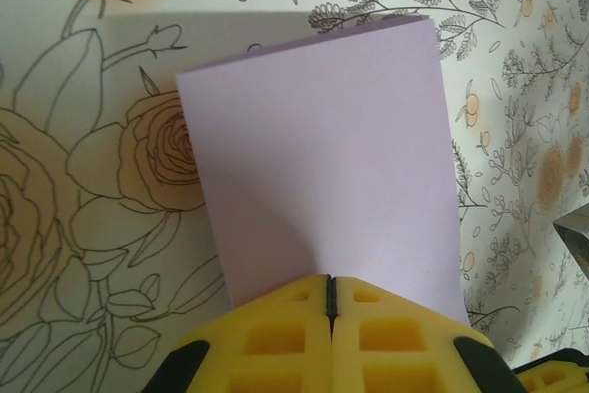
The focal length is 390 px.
- jaw alignment to the sheet at pixel (320, 184) (centimetres; use signs: + is right and down): [-0.3, -2.3]
- the sheet at pixel (320, 184) distance along gripper axis (centimetres): 1.4
